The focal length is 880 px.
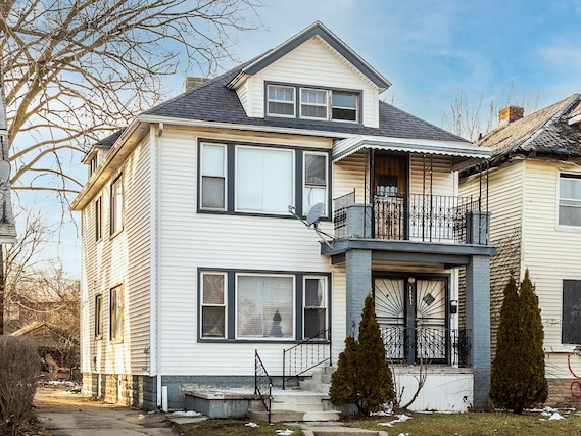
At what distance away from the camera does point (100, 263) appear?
26197 millimetres

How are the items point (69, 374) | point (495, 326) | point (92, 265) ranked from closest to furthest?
point (495, 326) → point (92, 265) → point (69, 374)

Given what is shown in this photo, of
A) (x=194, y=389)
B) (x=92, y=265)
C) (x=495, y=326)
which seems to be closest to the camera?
(x=194, y=389)

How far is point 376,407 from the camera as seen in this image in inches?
672

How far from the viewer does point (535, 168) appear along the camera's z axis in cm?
2282

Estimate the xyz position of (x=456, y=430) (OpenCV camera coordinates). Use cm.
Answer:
(295, 376, 1558)

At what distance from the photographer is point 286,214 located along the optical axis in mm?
20203

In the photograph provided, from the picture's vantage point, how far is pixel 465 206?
22.3 metres

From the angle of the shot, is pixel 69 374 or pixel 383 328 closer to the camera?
pixel 383 328

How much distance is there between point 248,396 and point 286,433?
251 cm

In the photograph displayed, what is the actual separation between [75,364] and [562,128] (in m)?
22.1

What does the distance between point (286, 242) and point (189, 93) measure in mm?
4179

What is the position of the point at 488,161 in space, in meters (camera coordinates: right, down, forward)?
(4.80, -1.36, 21.34)

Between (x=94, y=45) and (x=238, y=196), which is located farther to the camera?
(x=94, y=45)

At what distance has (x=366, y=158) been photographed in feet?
68.2

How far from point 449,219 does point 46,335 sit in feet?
74.2

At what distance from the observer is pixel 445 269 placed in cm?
2140

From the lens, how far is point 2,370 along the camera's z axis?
1417 centimetres

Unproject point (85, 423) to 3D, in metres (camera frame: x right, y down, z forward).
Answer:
(-3.91, 3.91, 16.79)

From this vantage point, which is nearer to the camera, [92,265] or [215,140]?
[215,140]

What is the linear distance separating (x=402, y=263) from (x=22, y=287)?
24658mm

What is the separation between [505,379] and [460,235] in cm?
386

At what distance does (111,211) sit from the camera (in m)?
24.5
